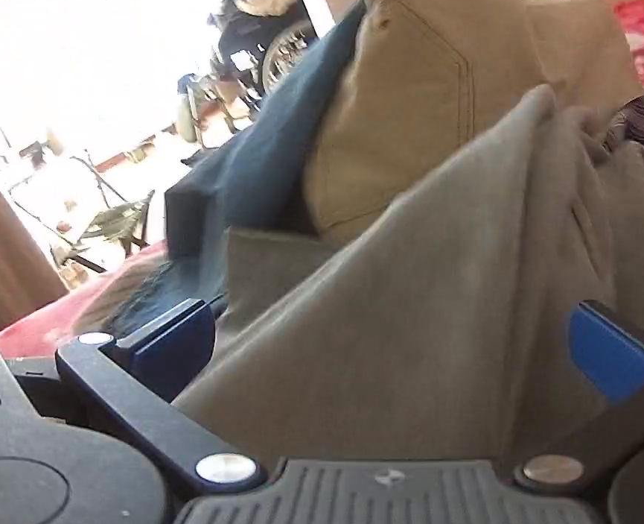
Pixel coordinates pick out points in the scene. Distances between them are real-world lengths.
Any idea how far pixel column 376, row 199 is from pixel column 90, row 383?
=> approximately 0.225 m
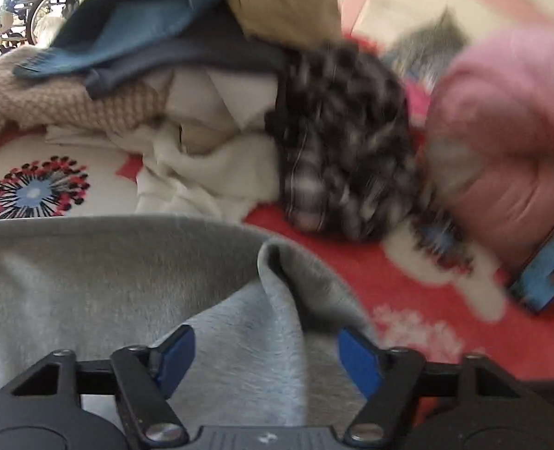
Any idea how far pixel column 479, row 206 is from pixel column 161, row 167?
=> approximately 0.374 m
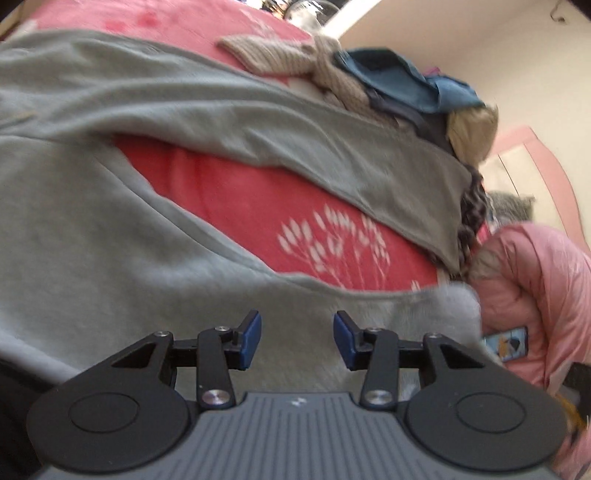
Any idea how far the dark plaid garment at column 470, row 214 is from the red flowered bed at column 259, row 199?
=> approximately 0.563 m
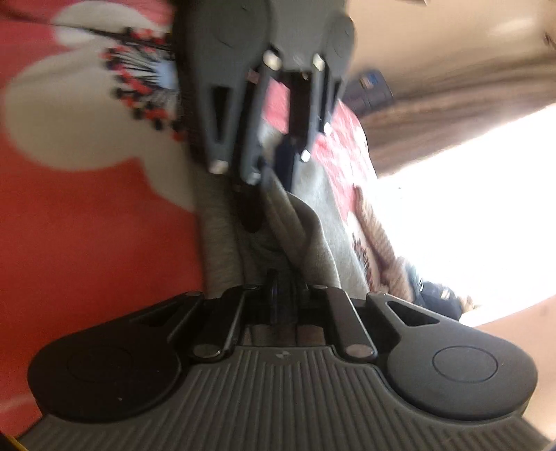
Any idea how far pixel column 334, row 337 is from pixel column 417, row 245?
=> approximately 2.840 m
